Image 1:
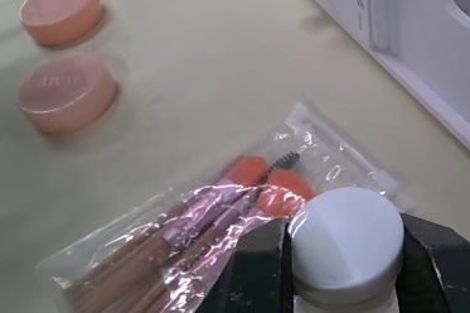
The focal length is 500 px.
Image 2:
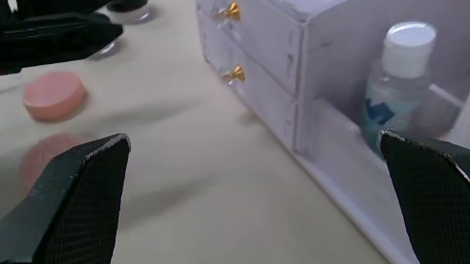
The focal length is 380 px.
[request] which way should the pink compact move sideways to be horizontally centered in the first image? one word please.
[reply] Right
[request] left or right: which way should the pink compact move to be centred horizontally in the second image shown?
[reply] Right
